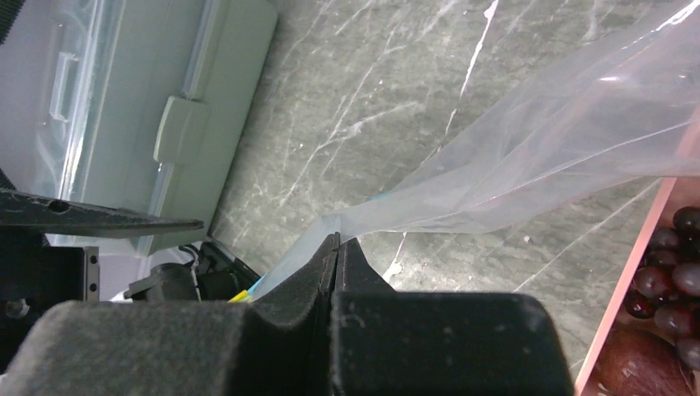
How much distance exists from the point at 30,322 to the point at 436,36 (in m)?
0.416

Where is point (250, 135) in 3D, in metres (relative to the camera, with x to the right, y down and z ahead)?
(-0.166, -0.095, 0.560)

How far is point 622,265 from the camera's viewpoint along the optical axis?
29.3cm

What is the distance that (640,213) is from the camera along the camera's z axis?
287mm

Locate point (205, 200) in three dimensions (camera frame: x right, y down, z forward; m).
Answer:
(-0.242, 0.007, 0.574)

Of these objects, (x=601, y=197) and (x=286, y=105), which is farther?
(x=286, y=105)

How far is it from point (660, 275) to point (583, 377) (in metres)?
0.084

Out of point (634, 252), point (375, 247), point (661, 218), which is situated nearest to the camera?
point (634, 252)

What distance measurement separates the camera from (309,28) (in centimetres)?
49.2

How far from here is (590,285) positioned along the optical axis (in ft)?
1.002

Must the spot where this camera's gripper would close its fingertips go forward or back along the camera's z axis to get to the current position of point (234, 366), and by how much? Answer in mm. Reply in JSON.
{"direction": "back", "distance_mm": 117}

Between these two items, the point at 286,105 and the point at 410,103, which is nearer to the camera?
the point at 410,103

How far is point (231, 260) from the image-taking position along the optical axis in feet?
1.921

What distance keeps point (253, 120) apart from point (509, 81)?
0.375 m

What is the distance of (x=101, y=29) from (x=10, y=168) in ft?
0.912

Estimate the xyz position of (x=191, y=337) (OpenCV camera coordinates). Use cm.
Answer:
(-1.5, 1.2, 3.1)

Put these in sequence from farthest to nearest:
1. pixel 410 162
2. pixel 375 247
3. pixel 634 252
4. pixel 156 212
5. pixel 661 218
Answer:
1. pixel 156 212
2. pixel 375 247
3. pixel 410 162
4. pixel 661 218
5. pixel 634 252

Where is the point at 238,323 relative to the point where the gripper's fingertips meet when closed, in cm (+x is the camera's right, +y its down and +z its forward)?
(-0.5, -0.7, -11.6)

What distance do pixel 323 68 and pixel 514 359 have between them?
0.487 m

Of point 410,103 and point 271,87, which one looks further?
point 271,87

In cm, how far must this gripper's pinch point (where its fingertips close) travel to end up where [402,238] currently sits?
26.8

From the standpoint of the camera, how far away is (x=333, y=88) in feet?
1.532

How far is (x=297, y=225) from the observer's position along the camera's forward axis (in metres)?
0.502

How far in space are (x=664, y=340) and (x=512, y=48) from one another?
0.885 ft

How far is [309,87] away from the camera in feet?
1.611

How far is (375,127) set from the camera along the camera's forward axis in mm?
431

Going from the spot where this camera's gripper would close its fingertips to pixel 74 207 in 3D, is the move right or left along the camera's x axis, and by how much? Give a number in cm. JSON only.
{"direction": "left", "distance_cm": 16.6}
